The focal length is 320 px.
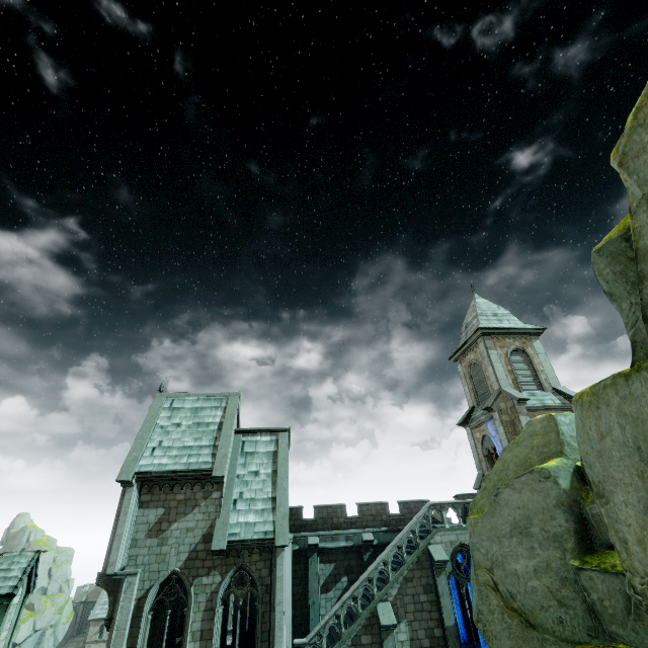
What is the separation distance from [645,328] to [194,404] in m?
22.5

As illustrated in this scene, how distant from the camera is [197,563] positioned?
15.9 m

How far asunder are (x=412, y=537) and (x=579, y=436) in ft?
55.2

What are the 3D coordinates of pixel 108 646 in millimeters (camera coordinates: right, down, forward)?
(-9250, 13864, 13930)

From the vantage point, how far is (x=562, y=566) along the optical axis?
286 inches

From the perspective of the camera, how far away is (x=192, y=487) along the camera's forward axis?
57.6 feet

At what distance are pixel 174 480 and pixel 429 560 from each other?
1437 cm

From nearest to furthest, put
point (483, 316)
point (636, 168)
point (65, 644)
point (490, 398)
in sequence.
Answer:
point (636, 168)
point (490, 398)
point (483, 316)
point (65, 644)

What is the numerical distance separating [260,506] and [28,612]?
70122 millimetres

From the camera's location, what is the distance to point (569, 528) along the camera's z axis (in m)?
7.48

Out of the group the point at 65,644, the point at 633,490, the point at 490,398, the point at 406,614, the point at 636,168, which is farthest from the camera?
the point at 65,644

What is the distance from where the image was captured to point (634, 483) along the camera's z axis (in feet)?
10.8

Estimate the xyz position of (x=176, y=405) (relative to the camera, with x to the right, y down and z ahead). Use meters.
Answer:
(-9.70, 5.37, 21.33)

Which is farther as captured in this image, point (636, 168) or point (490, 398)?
point (490, 398)

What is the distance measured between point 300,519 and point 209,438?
31.1ft

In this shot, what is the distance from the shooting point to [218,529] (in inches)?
649

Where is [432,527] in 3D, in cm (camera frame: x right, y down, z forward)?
(624, 1163, 1856)

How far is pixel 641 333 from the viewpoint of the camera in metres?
4.18

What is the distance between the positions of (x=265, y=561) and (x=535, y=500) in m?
13.6

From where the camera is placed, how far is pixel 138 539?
53.1 ft

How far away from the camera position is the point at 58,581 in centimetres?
5941

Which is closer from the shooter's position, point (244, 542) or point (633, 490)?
point (633, 490)

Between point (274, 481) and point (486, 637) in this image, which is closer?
point (486, 637)
